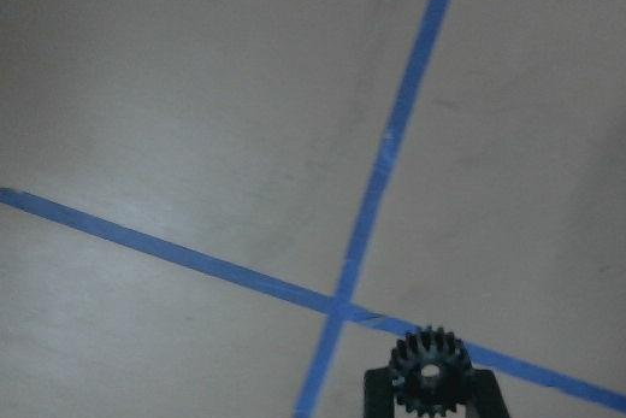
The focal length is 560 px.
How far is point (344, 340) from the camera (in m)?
0.301
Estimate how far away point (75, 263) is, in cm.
29.7
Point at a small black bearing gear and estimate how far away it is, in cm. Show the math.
Position in the image: (437, 390)
Edge pixels: (424, 329), (439, 413)
Apparent span = sqrt((439 - 424)^2 + (413 - 329)^2) = 85 px
Actual span ≈ 2.3 cm
Depth = focal length * actual span / apparent span = 560 * 2.3 / 85 = 15.2 cm
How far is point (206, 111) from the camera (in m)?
0.285
